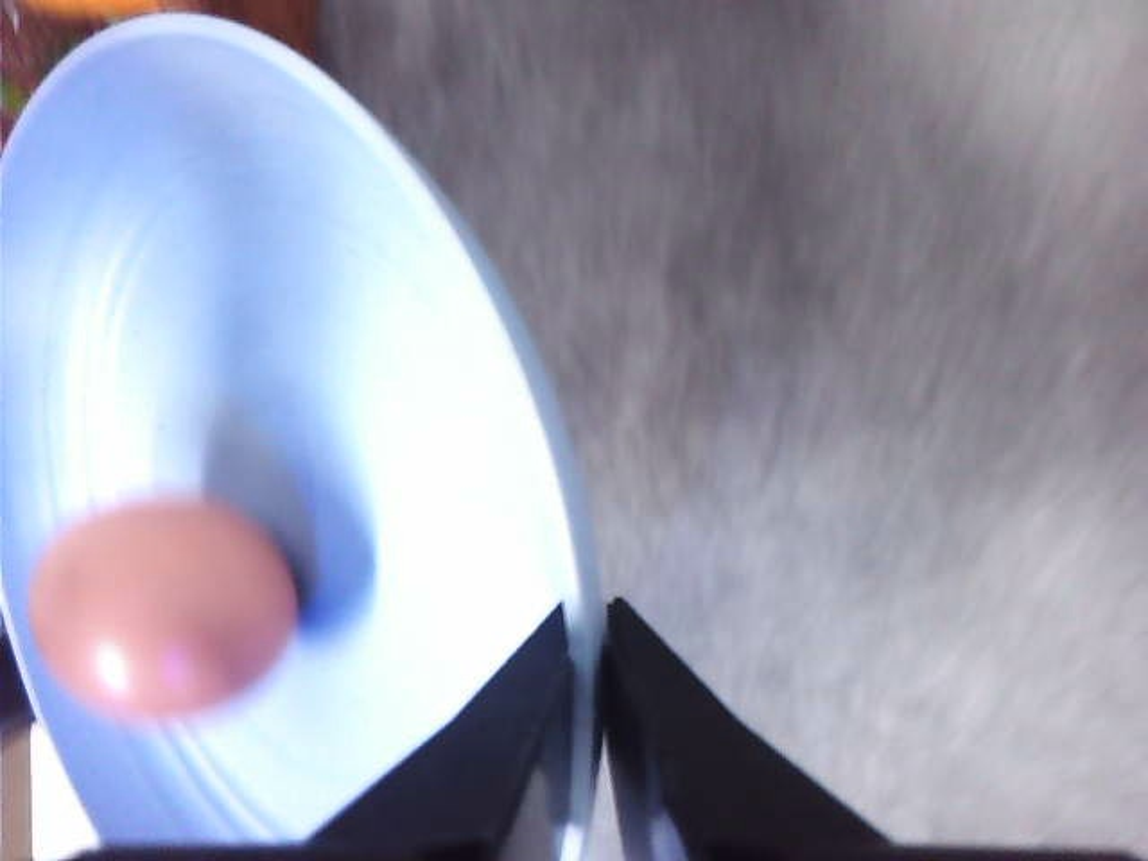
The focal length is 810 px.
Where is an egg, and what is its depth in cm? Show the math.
Location: (162, 610)
Opposite edges: (147, 498), (182, 720)
Size in pixels = √((182 − 147)² + (720 − 498)²) = 225 px
Physical size ≈ 4.7 cm
Depth = focal length × physical size / size in pixels = 810 × 4.7 / 225 = 16.9 cm
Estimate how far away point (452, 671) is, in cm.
15.4
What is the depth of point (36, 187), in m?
0.169
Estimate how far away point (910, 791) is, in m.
0.178
